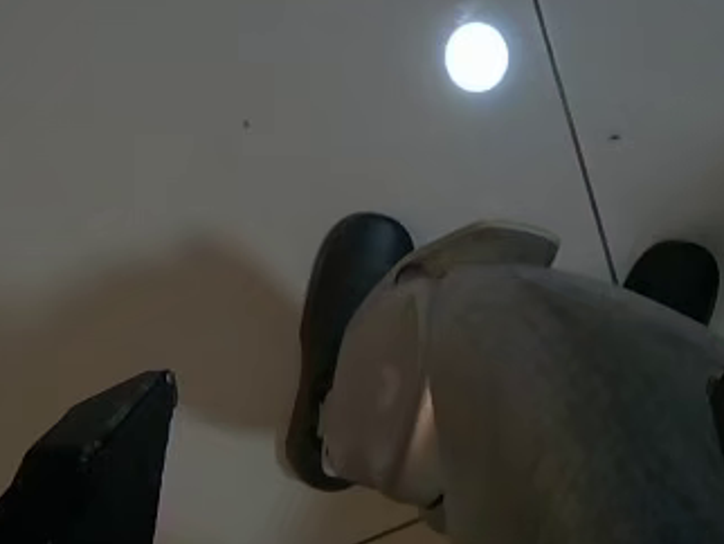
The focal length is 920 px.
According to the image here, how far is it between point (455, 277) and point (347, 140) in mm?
316

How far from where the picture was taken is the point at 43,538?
0.076 m

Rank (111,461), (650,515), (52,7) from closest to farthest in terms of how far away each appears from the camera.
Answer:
(111,461)
(650,515)
(52,7)

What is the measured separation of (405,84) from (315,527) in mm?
308

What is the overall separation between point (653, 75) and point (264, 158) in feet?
0.860

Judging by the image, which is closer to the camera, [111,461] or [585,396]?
[111,461]

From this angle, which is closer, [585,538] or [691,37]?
[585,538]

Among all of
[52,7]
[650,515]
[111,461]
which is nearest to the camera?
[111,461]

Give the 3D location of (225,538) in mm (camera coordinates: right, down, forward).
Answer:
(-93, 183, 623)

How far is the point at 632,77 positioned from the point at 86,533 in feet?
1.910

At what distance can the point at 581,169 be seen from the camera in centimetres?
62.5

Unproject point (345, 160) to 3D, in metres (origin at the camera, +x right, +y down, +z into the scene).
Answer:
(-0.011, -0.072, 0.602)

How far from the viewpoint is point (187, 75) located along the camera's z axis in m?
0.589

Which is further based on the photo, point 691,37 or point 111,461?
point 691,37

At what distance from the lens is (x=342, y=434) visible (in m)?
0.362

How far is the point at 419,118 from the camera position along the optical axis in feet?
1.991

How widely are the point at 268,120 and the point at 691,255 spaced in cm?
29.9

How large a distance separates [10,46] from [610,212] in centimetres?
40.2

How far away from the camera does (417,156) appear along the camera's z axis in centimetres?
60.7

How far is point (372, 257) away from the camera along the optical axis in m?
0.594

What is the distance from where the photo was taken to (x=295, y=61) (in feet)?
1.950

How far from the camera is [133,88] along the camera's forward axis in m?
0.585

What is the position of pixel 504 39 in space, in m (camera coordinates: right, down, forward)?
(0.093, -0.152, 0.601)
